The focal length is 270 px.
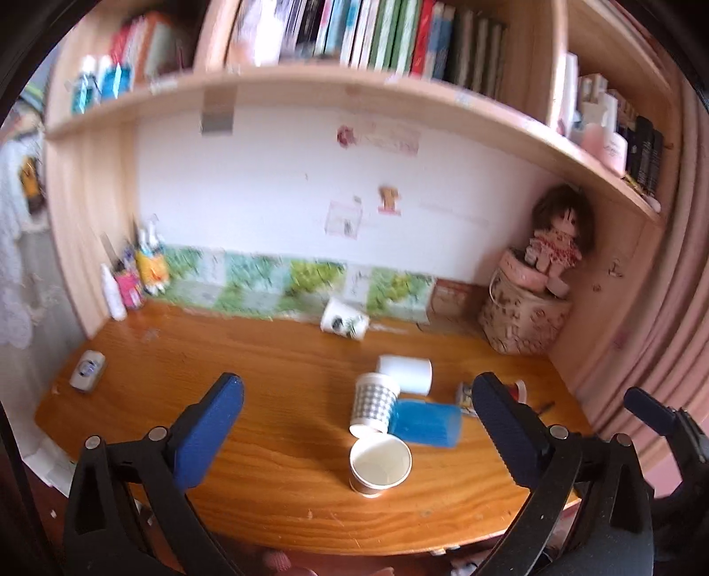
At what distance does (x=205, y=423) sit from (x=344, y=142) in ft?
1.725

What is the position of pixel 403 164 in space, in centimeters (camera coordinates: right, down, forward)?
(9.5, -26.3, 49.5)

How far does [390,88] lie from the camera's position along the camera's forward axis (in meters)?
0.204

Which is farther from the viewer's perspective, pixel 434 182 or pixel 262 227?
pixel 262 227

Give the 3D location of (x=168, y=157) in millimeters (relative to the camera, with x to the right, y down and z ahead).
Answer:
(-429, -319, 456)

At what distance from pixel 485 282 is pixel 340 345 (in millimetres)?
397

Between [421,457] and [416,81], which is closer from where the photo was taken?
[416,81]

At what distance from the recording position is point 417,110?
344mm

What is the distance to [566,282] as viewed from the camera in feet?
1.698

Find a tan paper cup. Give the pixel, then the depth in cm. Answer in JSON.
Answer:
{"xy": [380, 464], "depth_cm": 28.3}

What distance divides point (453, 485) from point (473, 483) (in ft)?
0.116

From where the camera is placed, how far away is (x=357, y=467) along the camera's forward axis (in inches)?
11.38

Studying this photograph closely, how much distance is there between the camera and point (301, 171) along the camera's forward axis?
501mm

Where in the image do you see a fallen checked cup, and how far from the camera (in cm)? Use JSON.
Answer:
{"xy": [373, 402], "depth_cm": 35.7}

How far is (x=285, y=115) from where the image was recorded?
43.7 centimetres

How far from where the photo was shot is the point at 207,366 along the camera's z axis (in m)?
0.422

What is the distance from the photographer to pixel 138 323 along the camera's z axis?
18.27 inches

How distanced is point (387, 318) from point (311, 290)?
192mm

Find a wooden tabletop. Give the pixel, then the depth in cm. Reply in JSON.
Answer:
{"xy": [275, 372], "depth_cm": 44.5}

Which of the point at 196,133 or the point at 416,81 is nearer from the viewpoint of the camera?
the point at 416,81
